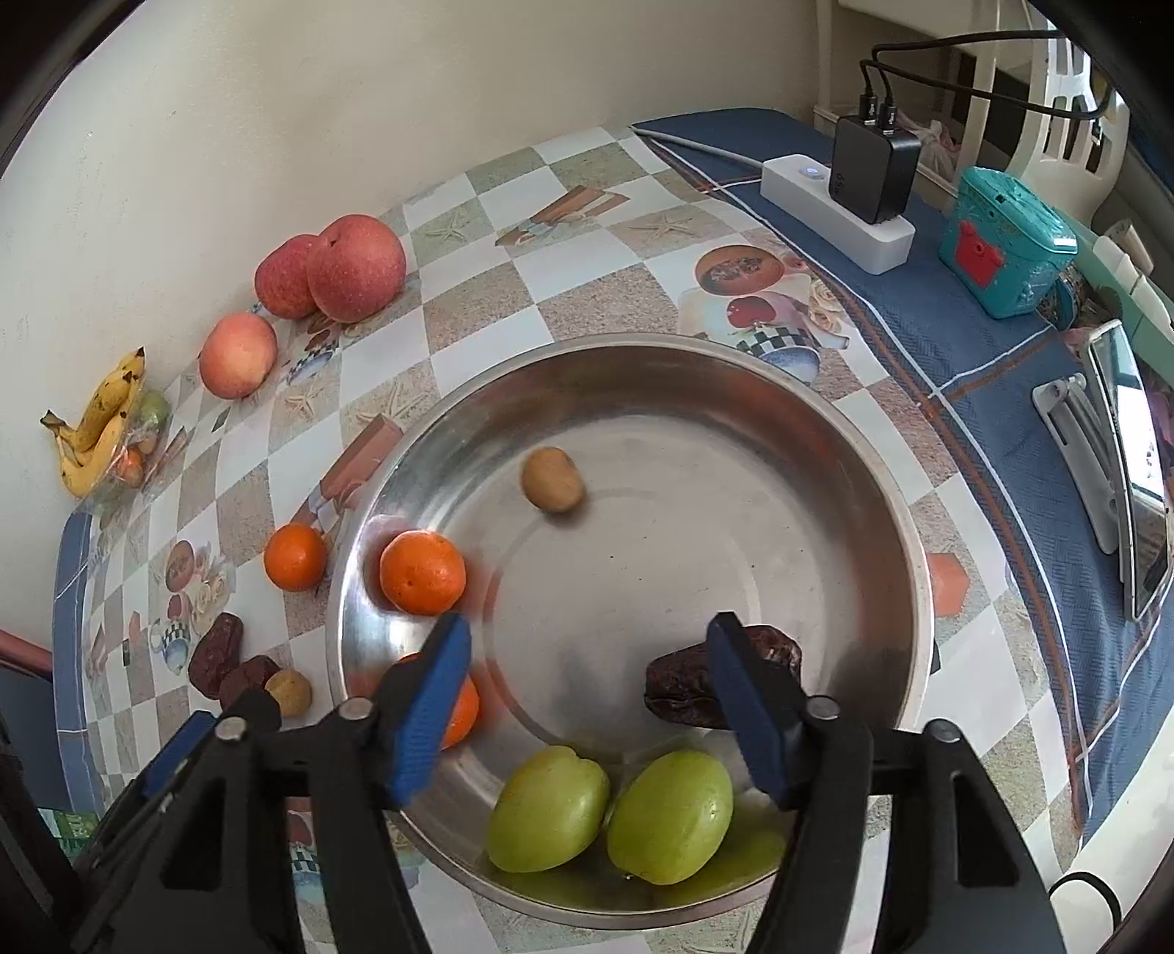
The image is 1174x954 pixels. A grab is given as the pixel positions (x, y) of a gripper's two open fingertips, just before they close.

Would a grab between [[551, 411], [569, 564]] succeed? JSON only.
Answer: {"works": false, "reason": "blocked"}

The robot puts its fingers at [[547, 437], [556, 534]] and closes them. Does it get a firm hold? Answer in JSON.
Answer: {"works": true}

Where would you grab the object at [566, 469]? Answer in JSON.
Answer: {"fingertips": [[510, 516], [596, 451]]}

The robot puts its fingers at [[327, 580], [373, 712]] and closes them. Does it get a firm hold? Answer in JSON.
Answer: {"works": false, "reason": "finger_hits_object"}

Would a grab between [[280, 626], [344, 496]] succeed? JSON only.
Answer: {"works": true}

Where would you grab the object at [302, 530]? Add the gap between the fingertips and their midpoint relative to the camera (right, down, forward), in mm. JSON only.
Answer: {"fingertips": [[296, 614], [321, 511]], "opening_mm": 57, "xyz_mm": [-146, 30, 203]}

